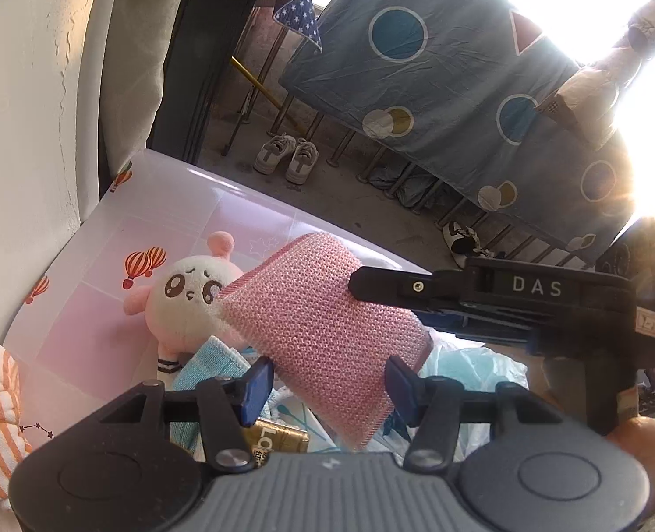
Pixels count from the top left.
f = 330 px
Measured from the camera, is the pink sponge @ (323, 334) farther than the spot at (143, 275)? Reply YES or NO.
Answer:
NO
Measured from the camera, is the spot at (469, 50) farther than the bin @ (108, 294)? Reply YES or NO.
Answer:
YES
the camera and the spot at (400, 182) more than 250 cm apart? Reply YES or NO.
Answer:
NO
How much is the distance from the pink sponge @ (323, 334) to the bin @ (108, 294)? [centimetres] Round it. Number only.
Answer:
23
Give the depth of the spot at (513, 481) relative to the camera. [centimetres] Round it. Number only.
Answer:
4
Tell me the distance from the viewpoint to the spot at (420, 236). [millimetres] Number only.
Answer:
1373
